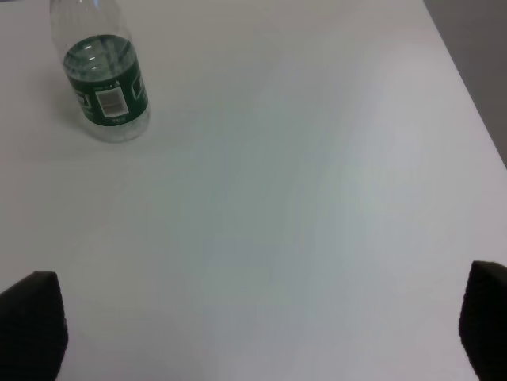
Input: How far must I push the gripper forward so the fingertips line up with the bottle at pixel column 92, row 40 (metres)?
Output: 0.293 metres
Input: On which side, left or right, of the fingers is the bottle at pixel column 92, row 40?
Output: left
